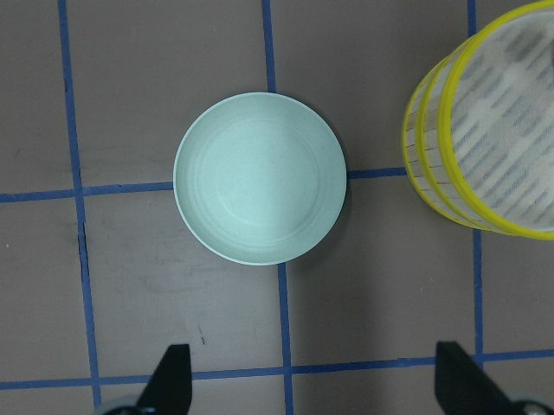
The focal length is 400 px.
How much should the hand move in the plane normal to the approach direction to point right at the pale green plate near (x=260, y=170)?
Left: 3.5cm, up: 6.9cm.
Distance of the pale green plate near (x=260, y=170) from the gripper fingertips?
Approx. 33.9cm.
